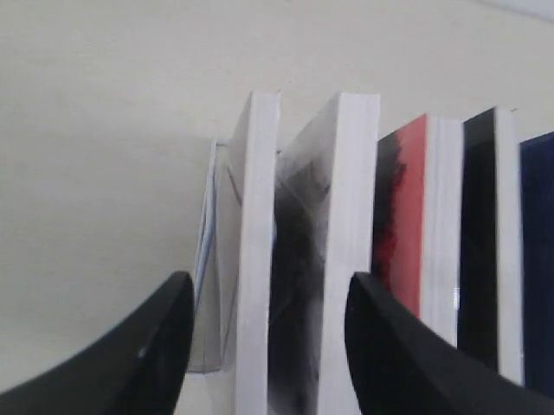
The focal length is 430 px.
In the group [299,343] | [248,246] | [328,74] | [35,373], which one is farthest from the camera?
[328,74]

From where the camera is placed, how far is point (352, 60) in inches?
16.41

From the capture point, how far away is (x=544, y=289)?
0.187m

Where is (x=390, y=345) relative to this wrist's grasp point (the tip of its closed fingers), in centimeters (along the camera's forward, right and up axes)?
(-3.4, 2.4, 0.1)

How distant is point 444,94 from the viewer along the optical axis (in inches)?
16.85

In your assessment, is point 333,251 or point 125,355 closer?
point 125,355

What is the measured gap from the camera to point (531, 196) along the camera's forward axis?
20.0 centimetres

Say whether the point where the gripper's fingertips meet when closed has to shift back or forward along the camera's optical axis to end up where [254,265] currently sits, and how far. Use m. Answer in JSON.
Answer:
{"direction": "forward", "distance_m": 0.036}

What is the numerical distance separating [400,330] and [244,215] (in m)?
0.083

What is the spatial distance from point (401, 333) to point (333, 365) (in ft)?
0.252

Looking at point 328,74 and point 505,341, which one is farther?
point 328,74

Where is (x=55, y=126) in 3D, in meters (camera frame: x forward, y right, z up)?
(0.356, -0.182, 0.052)

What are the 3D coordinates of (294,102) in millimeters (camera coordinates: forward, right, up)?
(398, 18, 82)

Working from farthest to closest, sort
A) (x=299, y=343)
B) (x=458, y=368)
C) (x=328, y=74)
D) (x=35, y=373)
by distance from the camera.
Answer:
(x=328, y=74) > (x=35, y=373) > (x=299, y=343) > (x=458, y=368)

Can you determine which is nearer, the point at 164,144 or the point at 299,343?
the point at 299,343

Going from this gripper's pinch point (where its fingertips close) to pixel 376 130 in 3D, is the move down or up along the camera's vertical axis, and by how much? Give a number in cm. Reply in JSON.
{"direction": "up", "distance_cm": 5.6}

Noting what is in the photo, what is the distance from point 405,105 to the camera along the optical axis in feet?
1.372

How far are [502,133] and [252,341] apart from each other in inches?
5.28

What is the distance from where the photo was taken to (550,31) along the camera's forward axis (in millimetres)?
465

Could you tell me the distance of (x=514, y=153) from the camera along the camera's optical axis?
0.182 metres

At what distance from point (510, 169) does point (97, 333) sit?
30.6 cm

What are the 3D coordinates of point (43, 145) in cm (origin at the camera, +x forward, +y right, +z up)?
(35.2, -19.0, 3.6)

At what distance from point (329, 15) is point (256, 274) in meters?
0.338

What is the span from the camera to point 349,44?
41.9cm

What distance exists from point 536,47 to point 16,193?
519 mm

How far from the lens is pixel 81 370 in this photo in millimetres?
69

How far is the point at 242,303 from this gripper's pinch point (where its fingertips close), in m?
0.036
